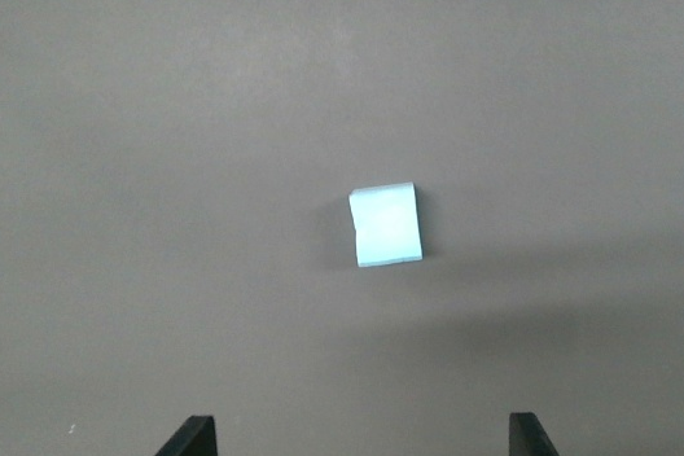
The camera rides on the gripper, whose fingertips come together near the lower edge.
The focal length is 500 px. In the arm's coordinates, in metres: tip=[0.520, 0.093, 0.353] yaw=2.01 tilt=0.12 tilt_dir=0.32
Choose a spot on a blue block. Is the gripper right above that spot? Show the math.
Blue block: pixel (386, 224)
Going straight down, the gripper lands at: (389, 258)
Offset right in the image ≈ -0.001 m
Offset up in the image ≈ 0.030 m
Image right, in the arm's axes = (cos(yaw), sin(yaw)) = (cos(2.01), sin(2.01)) = (-0.425, 0.905)
Image up, in the arm's axes = (-sin(yaw), cos(yaw)) = (-0.905, -0.425)
Move = offset right × image right + offset up × image up = -0.001 × (-0.425, 0.905) + 0.030 × (-0.905, -0.425) = (-0.027, -0.014) m
Goal = tip + move = (0.520, 0.093) + (-0.027, -0.014) = (0.493, 0.079) m
Length of the move = √((-0.027)² + (-0.014)²) = 0.030 m
Lined up (within 0.02 m)? 0.030 ≥ 0.02, so no
